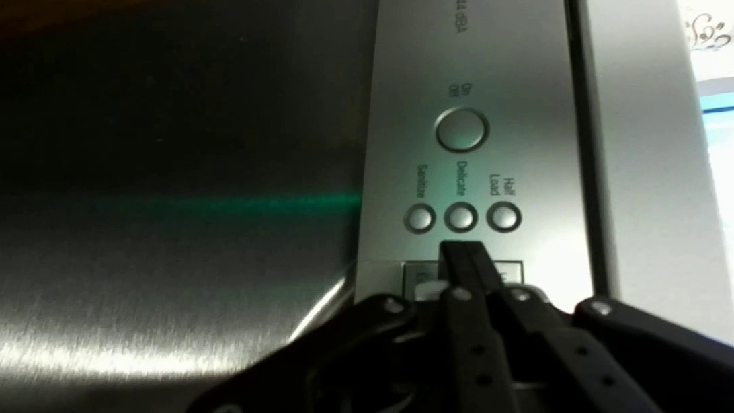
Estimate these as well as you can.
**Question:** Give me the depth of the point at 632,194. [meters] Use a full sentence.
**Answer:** Seen from the camera, the point at 632,194 lies at a depth of 0.197 meters.

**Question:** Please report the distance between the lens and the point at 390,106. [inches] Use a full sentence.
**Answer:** The point at 390,106 sits 9.1 inches from the camera.

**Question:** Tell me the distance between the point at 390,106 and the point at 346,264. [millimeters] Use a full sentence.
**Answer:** Going straight from the point at 390,106 to the point at 346,264 covers 76 millimeters.

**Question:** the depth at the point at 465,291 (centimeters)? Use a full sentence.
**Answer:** Looking through the camera, the point at 465,291 is about 12.8 centimeters away.

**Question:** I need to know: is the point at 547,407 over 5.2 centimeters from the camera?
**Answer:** Yes

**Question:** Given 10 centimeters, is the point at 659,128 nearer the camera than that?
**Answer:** No

